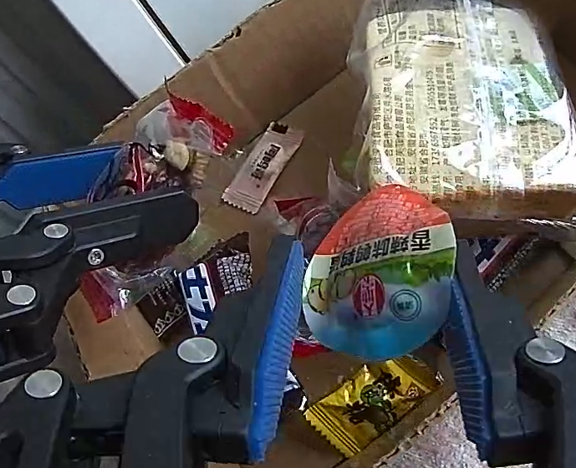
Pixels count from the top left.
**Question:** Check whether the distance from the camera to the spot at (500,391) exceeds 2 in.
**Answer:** Yes.

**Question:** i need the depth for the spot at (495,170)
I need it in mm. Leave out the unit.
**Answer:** 158

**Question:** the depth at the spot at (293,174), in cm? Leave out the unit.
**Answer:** 24.9

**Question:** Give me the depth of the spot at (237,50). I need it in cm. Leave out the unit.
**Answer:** 22.5

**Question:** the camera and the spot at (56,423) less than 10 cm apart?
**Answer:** Yes.

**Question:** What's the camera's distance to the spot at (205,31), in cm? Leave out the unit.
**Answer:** 32.2

